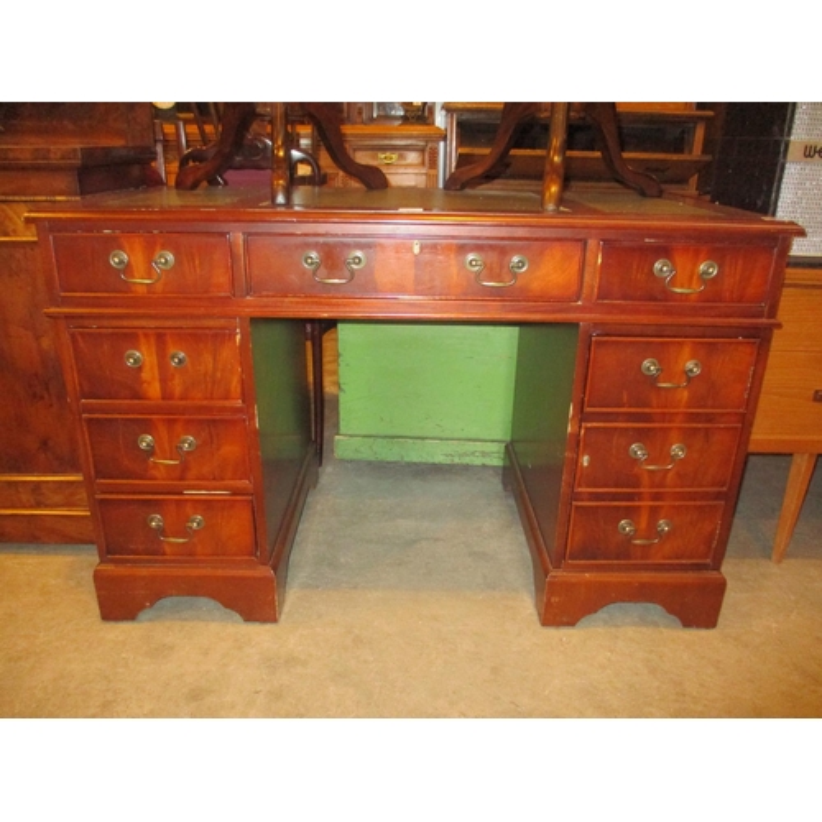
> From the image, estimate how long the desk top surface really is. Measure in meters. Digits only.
1.36
